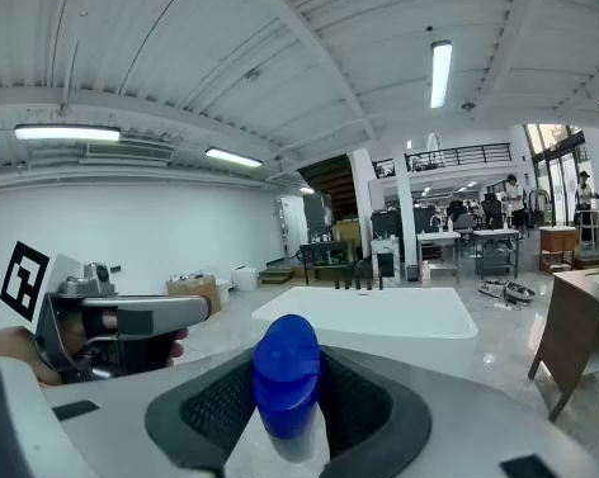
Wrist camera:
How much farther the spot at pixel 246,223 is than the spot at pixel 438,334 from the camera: 4.01 meters.
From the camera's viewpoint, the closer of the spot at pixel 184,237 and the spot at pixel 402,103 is the spot at pixel 402,103.
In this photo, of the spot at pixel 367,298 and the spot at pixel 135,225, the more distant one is the spot at pixel 135,225.
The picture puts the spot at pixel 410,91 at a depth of 2.12 meters.
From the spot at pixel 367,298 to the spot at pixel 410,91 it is 2.82 meters.
